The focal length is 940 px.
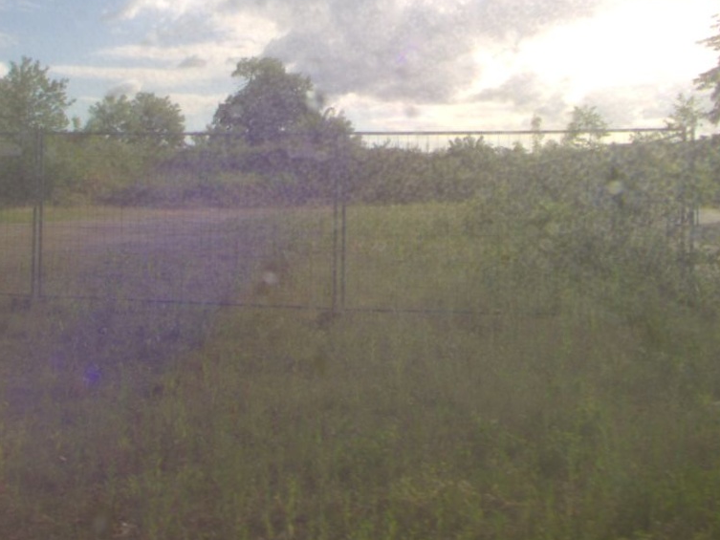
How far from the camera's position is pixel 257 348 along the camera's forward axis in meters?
8.23

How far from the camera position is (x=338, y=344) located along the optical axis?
833cm

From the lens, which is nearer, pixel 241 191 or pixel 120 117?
pixel 241 191

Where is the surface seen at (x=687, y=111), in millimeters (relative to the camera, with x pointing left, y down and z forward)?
(-4509, -2156, 13654)

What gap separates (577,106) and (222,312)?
239 inches

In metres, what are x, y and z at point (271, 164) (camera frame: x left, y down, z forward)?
(6.32, -7.01, 64.69)

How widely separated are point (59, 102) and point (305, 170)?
18.3 m

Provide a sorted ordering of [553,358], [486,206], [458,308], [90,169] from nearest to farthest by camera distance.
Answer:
1. [553,358]
2. [458,308]
3. [486,206]
4. [90,169]

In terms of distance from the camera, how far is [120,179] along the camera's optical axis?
53.9m

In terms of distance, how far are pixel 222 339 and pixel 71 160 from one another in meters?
43.3

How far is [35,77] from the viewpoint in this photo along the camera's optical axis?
50196mm

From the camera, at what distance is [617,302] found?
30.8ft

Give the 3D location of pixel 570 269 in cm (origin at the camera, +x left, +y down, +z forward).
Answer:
(-265, -4, 1256)

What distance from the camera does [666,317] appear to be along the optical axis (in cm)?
798

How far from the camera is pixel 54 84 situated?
4978cm

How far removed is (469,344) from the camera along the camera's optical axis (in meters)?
8.01

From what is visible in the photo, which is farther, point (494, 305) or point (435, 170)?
point (435, 170)

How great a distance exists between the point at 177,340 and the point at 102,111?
68.2m

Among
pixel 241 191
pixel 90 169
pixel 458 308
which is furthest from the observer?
pixel 241 191

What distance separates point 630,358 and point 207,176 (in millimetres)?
52787

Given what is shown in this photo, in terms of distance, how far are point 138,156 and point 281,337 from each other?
195 ft

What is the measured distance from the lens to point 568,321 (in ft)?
29.0
